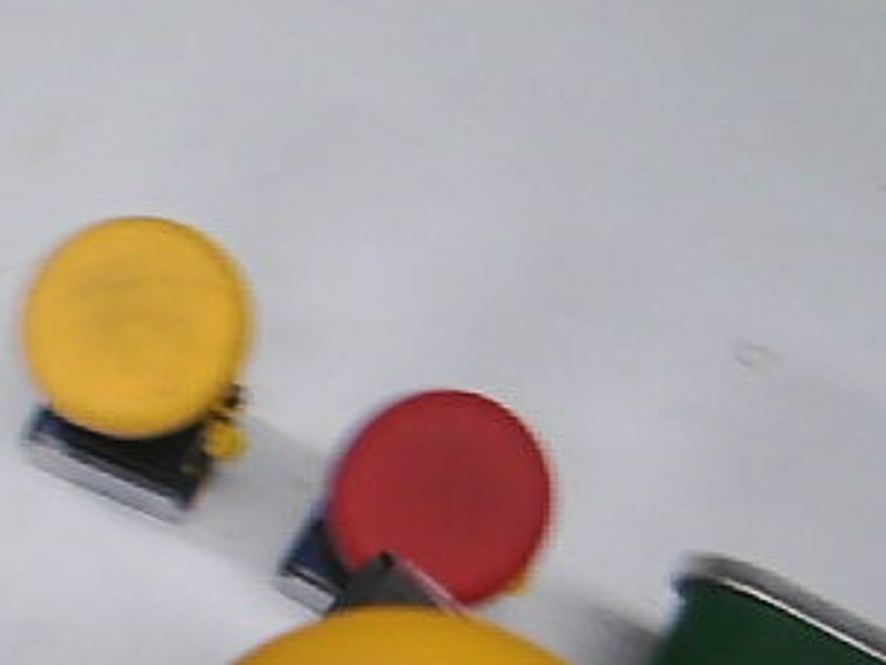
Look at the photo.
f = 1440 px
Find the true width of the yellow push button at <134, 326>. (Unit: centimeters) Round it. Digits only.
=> 4
